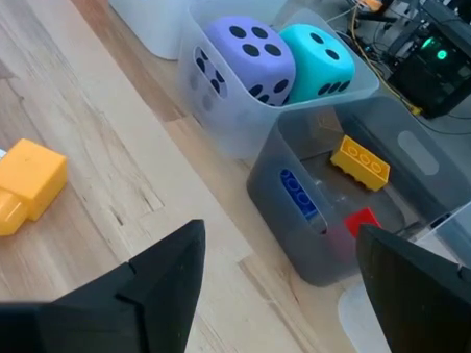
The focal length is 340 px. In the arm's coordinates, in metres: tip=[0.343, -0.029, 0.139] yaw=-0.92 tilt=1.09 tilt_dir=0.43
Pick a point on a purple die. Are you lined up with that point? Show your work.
Purple die: at (253, 49)
Where the gripper would land, going straight down: (176, 345)
Gap right in the picture ≈ 0.016 m
Gap up in the picture ≈ 0.228 m
Picture right, in the arm's axes = (cos(yaw), sin(yaw)) = (cos(-0.92), sin(-0.92)) = (0.606, -0.796)
Picture up, in the arm's axes = (-sin(yaw), cos(yaw)) = (0.796, 0.606)
Move = gap right × picture right + gap up × picture up = 0.016 × (0.606, -0.796) + 0.228 × (0.796, 0.606) = (0.191, 0.125) m
Goal = tip + move = (0.343, -0.029) + (0.191, 0.125) = (0.534, 0.096) m
Distance to move = √(0.191² + 0.125²) = 0.228 m
Lined up (within 0.02 m)? 0.228 ≥ 0.02, so no
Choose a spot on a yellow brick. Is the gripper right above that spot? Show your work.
Yellow brick: at (352, 158)
Where the gripper would land, going straight down: (176, 345)
Gap right in the picture ≈ 0.158 m
Gap up in the picture ≈ 0.196 m
Picture right, in the arm's axes = (cos(yaw), sin(yaw)) = (cos(-0.92), sin(-0.92)) = (0.606, -0.796)
Picture up, in the arm's axes = (-sin(yaw), cos(yaw)) = (0.796, 0.606)
Move = gap right × picture right + gap up × picture up = 0.158 × (0.606, -0.796) + 0.196 × (0.796, 0.606) = (0.252, -0.007) m
Goal = tip + move = (0.343, -0.029) + (0.252, -0.007) = (0.595, -0.036) m
Distance to move = √(0.252² + (-0.007)²) = 0.252 m
Lined up (within 0.02 m)? 0.252 ≥ 0.02, so no
